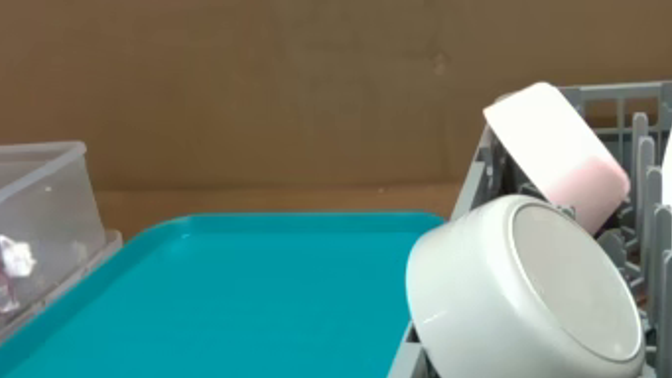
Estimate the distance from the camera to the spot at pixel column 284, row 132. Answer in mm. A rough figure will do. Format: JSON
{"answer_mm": 696}
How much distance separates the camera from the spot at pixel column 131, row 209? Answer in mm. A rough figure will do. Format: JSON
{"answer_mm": 748}
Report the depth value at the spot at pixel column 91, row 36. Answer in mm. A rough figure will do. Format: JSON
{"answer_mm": 733}
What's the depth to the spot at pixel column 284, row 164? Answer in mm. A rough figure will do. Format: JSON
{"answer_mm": 714}
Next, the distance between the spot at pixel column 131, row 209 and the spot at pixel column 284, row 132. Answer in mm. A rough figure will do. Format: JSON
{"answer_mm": 199}
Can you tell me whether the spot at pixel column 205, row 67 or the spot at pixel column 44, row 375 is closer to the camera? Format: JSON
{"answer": "spot at pixel column 44, row 375"}
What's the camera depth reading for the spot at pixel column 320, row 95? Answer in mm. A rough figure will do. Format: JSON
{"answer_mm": 661}
